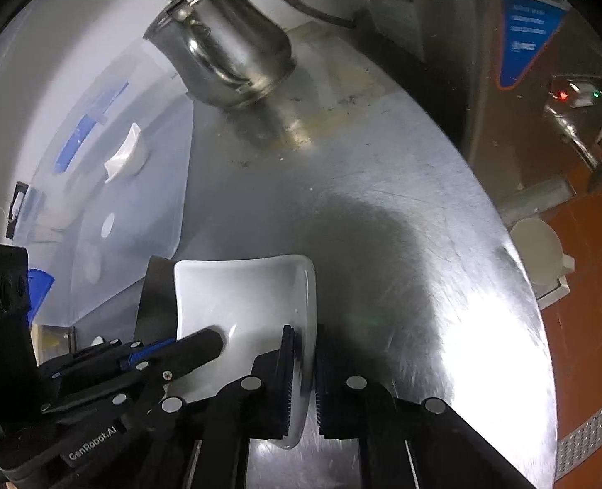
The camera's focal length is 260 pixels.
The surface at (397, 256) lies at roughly 13 cm from the camera.
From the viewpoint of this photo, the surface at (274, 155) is 19 cm away.
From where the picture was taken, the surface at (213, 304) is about 15 cm away.
